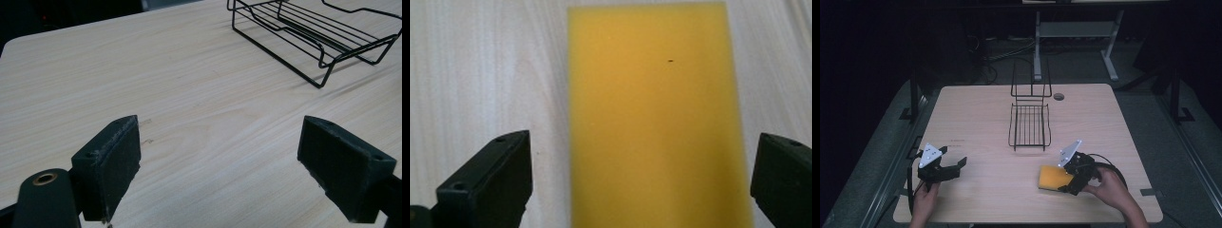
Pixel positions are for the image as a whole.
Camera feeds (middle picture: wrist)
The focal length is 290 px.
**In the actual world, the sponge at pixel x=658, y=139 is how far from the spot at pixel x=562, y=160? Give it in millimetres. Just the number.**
55

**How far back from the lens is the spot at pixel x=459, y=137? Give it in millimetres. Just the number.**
150

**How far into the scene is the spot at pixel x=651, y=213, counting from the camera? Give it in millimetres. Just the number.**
110

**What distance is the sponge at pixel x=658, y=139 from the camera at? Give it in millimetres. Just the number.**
116

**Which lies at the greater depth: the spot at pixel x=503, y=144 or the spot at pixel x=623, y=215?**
spot at pixel x=623, y=215

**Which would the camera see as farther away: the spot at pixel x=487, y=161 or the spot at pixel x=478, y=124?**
spot at pixel x=478, y=124

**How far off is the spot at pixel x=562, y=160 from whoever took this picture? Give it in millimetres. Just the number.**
147

